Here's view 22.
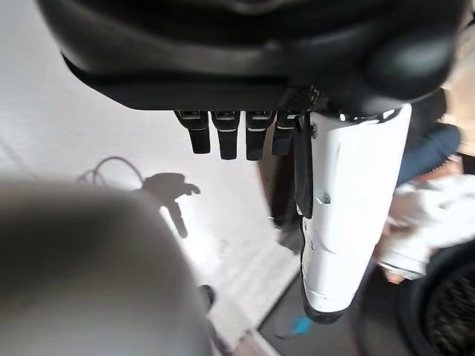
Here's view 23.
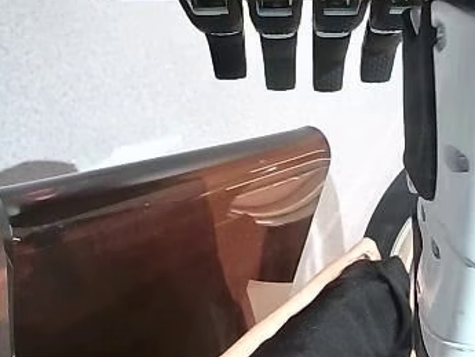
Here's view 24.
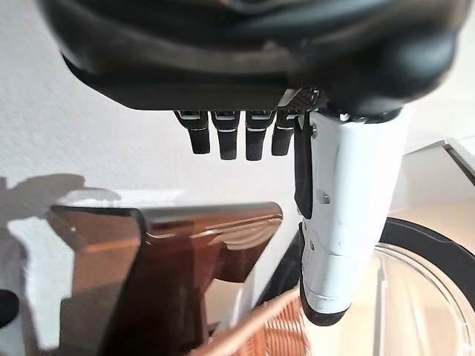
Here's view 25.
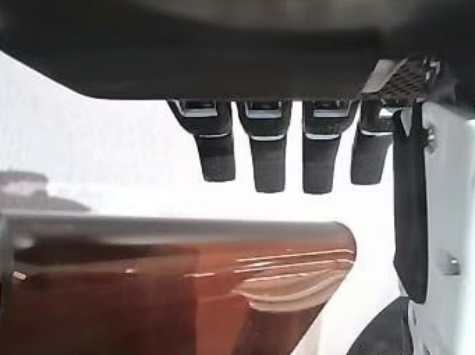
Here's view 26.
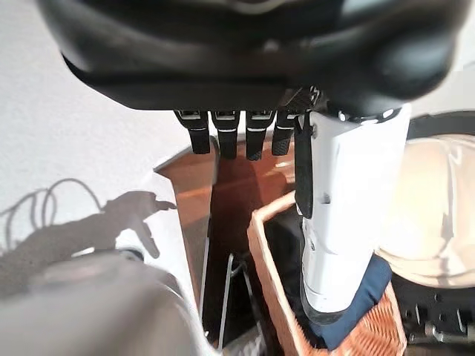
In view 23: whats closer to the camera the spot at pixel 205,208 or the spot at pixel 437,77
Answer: The spot at pixel 437,77 is the nearer one.
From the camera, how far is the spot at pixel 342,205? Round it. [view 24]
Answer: 8 cm.
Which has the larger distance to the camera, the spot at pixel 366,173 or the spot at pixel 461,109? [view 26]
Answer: The spot at pixel 461,109 is further away.
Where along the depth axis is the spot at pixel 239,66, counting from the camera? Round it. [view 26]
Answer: I'd estimate 5 cm.
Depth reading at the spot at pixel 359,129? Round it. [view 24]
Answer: About 6 cm from the camera.
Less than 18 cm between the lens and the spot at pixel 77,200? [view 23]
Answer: No
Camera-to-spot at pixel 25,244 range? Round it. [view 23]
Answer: Around 31 cm.
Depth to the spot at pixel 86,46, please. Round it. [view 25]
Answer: The camera is 7 cm from the spot at pixel 86,46.
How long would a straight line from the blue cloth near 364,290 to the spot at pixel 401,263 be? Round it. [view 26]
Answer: Approximately 15 cm.
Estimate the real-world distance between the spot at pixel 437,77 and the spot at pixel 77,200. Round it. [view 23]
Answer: ~29 cm
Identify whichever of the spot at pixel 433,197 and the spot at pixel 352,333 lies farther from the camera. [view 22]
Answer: My answer is the spot at pixel 352,333.
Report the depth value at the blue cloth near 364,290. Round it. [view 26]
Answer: 39 cm.
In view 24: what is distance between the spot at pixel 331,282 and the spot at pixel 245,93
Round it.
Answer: 9 cm or so.
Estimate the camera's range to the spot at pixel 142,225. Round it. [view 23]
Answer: It's about 36 cm away.
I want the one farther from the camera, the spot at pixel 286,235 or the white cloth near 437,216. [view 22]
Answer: I'd go with the spot at pixel 286,235.
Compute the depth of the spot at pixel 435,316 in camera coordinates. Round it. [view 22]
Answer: Around 40 cm.
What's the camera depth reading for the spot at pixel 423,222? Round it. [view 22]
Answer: I'd estimate 38 cm.
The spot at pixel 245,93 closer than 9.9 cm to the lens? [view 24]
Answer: Yes
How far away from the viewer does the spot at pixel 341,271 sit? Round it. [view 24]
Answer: 10 cm or so.
